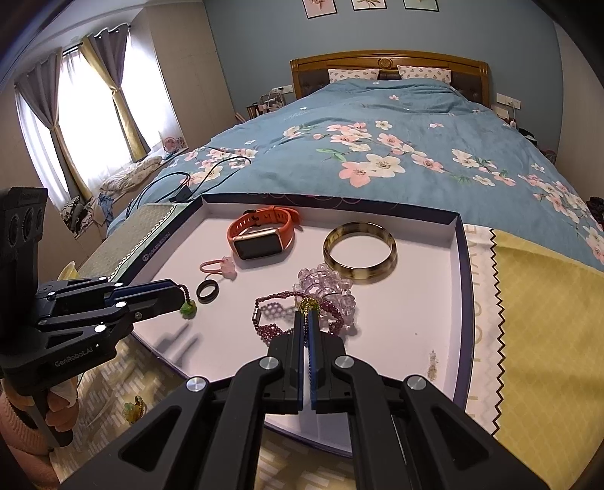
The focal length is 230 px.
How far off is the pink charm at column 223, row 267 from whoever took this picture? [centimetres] Its depth is about 20.1 cm.
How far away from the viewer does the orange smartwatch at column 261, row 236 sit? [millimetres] About 195 mm from the camera.
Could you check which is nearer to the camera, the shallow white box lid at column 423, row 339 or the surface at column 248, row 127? The shallow white box lid at column 423, row 339 is nearer the lens.
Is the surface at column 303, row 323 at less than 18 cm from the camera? yes
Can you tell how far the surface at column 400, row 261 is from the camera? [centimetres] The surface at column 400, row 261 sits about 17.7 cm away.
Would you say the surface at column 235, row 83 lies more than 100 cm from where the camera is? yes
